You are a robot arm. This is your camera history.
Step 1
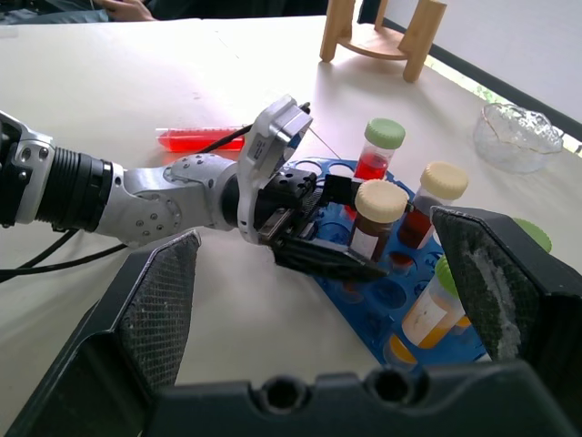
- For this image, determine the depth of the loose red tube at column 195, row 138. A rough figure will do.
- 411 millimetres
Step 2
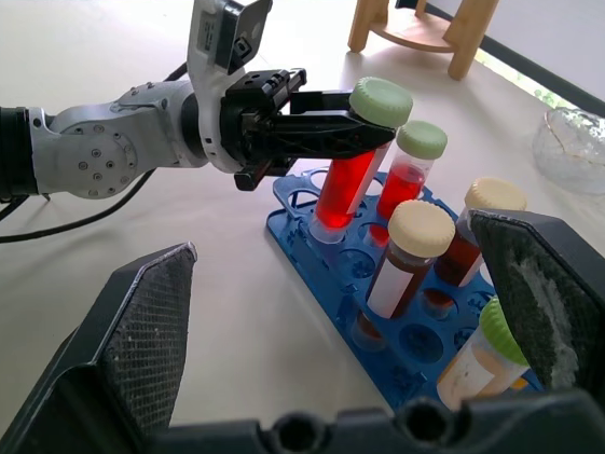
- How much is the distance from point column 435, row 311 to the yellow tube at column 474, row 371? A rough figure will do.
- 72 millimetres
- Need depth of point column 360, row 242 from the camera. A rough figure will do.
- 303 millimetres
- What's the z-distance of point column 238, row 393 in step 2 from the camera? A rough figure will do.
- 254 millimetres
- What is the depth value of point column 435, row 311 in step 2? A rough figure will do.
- 272 millimetres
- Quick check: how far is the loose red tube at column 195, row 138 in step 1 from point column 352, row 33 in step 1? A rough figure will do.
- 425 millimetres
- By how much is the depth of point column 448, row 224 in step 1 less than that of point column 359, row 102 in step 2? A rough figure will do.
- 142 millimetres
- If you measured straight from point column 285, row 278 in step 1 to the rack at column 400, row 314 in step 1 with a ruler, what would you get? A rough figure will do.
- 107 millimetres
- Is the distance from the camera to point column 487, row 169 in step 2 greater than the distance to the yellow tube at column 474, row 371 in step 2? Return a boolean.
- true
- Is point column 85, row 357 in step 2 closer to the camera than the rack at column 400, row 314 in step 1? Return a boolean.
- true
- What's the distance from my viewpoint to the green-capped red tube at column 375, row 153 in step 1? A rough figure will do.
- 308 millimetres
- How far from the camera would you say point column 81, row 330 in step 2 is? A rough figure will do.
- 65 millimetres
